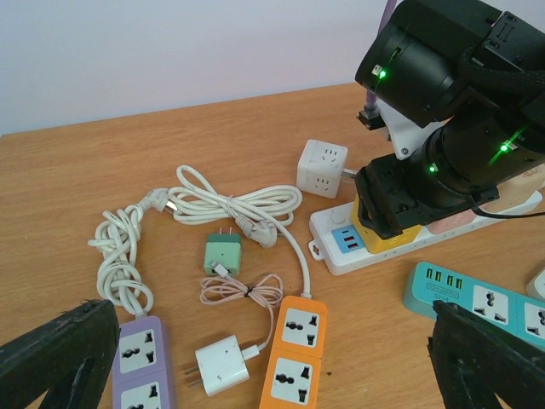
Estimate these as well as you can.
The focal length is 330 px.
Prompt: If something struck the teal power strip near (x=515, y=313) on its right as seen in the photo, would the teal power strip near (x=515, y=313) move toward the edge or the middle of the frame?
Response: the middle

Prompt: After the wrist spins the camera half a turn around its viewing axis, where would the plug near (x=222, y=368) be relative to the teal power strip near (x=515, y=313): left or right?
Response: right

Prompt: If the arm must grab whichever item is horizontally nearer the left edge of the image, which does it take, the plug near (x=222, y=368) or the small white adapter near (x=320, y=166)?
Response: the plug

